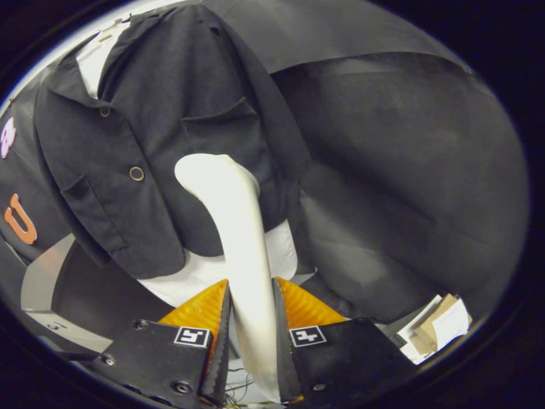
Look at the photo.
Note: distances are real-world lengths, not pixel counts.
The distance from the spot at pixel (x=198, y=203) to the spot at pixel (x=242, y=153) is 116mm.
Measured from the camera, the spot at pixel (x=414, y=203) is 333mm away.
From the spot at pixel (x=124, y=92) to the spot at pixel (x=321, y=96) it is 393mm.
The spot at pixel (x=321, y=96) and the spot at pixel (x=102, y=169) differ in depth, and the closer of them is the spot at pixel (x=102, y=169).
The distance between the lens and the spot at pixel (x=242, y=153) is 287mm.
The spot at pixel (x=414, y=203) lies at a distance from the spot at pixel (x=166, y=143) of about 497mm.
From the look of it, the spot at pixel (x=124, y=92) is 155mm from the camera.
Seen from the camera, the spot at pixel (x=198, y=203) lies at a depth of 280mm.
